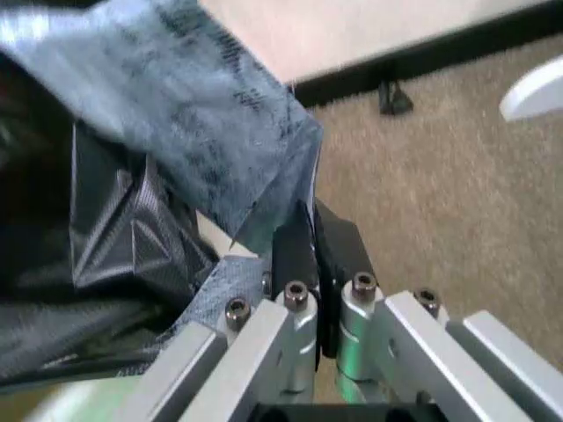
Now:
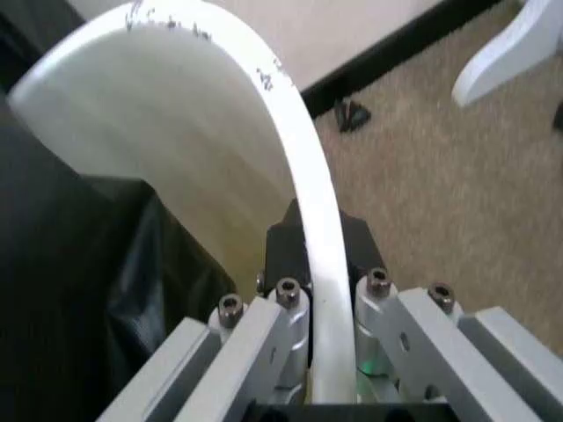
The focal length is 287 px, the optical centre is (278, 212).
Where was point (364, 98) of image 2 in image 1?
[410, 89]
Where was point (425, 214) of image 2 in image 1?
[452, 210]
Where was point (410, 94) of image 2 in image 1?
[456, 97]
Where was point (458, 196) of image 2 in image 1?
[488, 202]
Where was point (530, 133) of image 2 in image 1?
out of view
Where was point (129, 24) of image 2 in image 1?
out of view
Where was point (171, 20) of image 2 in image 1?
out of view
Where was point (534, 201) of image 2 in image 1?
out of view
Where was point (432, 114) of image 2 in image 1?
[475, 121]
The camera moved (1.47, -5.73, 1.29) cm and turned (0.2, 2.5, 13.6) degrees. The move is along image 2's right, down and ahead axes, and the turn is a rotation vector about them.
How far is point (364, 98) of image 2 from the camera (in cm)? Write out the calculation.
Match in image 1: (410, 89)
Lens distortion: small, but non-square pixels can throw off triangulation
Depth: about 49.0 cm
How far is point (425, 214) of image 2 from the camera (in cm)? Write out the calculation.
Match in image 1: (452, 210)
Lens distortion: small
Without the rotation = (452, 210) rotated by (-0.2, -2.5, -13.6) degrees = (430, 173)
Parallax in y = 173 - 214 = -41 px
Pixels from centre = 173 - 212 = -39 px
Depth = (focal length * move down - pixels from centre * move ahead) / parallax = (287 * (-5.73) - (-39) * 1.29) / (-41) = (-1644.51 - (-50.31)) / (-41) = -1594.2 / (-41) = 38.9 cm
